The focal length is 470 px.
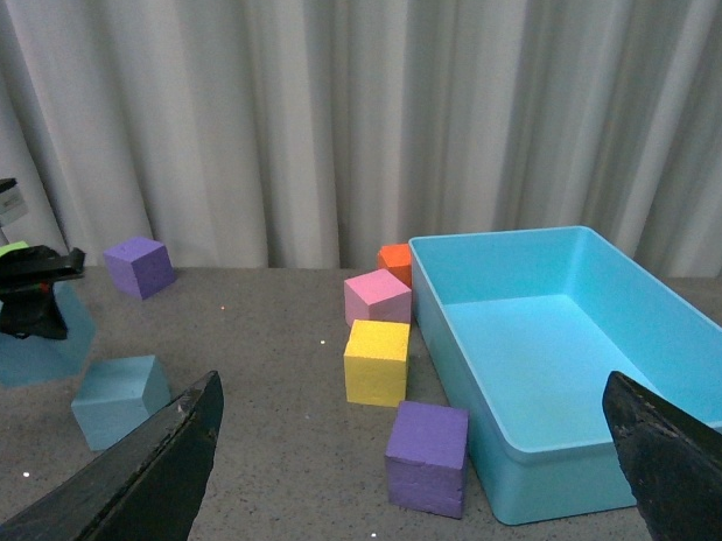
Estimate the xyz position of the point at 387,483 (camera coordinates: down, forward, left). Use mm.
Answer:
(167, 359, -21)

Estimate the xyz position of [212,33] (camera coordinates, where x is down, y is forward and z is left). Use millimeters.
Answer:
(-285, 562, 178)

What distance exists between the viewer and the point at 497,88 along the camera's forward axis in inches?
23.42

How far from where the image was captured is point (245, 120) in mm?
627

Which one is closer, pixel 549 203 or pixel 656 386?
pixel 656 386

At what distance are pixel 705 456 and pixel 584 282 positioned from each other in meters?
0.573

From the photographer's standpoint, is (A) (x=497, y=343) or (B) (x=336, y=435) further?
(A) (x=497, y=343)

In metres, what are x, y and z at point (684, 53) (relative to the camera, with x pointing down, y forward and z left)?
(-0.267, 0.565, -0.396)

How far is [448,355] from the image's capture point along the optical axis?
439mm

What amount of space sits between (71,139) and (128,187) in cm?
9.0

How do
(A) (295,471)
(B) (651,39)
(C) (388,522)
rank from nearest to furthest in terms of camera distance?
(C) (388,522) < (A) (295,471) < (B) (651,39)

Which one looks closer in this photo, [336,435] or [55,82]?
[336,435]

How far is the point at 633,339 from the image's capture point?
50.6 cm

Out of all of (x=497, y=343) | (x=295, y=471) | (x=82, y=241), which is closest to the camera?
(x=295, y=471)

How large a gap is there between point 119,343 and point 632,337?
598 mm

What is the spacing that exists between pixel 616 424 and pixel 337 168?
609 millimetres

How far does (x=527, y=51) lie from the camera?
58.2cm

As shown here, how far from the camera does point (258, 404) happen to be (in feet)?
1.545

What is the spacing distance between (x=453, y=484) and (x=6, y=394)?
0.468m

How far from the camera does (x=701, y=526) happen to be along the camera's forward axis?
7.3 cm

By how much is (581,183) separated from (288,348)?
46.2 cm

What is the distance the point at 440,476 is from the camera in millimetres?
337

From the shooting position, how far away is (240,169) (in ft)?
2.132
